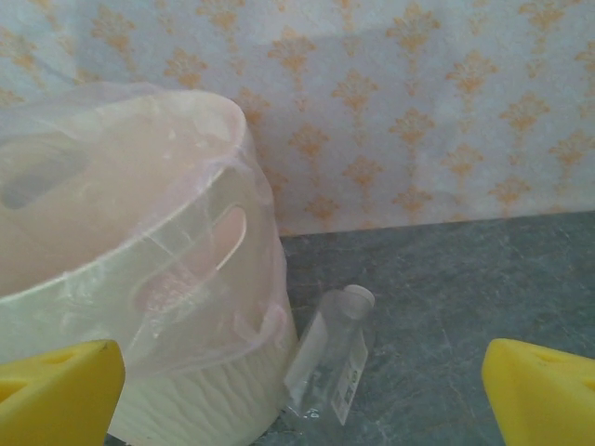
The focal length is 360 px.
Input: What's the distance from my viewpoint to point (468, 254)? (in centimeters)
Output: Estimated at 51.3 centimeters.
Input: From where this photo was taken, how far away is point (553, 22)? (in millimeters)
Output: 400 millimeters or so.
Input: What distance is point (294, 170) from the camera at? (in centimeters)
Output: That's 55.6 centimeters.
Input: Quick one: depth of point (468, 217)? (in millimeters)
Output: Roughly 568 millimeters from the viewpoint.
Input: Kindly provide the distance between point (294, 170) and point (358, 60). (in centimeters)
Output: Around 18.3 centimeters, point to point.
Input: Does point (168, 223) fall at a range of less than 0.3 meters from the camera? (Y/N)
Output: Y
